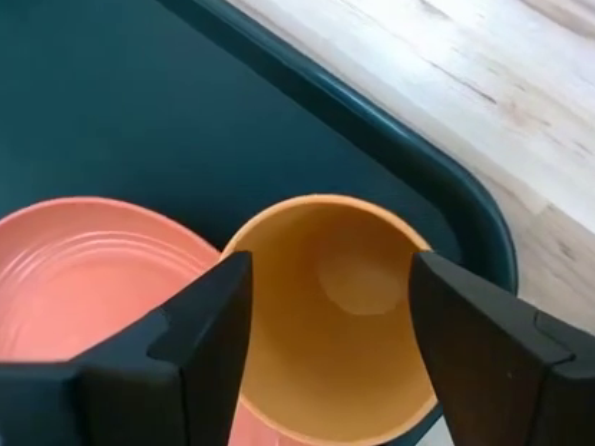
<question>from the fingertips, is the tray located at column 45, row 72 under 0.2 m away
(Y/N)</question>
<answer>N</answer>
